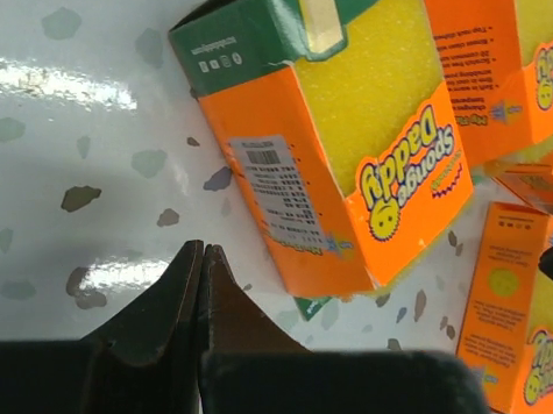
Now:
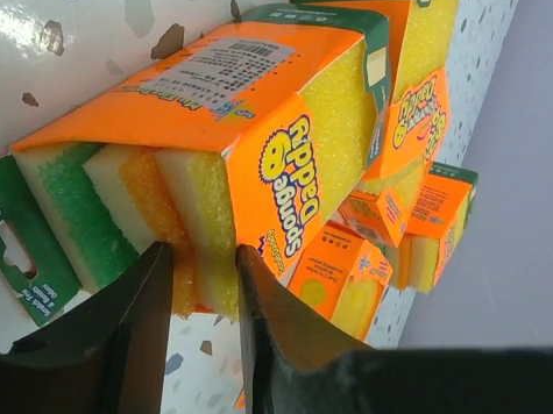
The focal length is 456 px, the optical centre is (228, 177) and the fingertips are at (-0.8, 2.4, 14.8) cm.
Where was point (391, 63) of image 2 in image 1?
[505, 30]
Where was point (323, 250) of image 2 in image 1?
[503, 235]
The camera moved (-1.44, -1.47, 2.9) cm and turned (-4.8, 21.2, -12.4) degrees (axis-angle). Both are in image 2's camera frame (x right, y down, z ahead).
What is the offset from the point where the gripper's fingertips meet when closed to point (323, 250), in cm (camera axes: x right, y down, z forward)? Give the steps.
Same point in image 1: (503, 235)
Lens distortion: small, but the parallax is too slight for a reliable depth
Depth ≈ 33.4 cm
Right of the camera = (x - centre x) · depth / focal length = (323 - 228) · 33.4 / 456 = 7.0 cm
Down from the camera = (y - centre y) · depth / focal length = (250 - 177) · 33.4 / 456 = 5.3 cm
From the fingertips = (right, down, depth) - fingertips = (7.0, 5.3, 33.4) - (-0.8, 2.4, 14.8) = (7.8, 2.9, 18.6) cm
Between the fingers? no
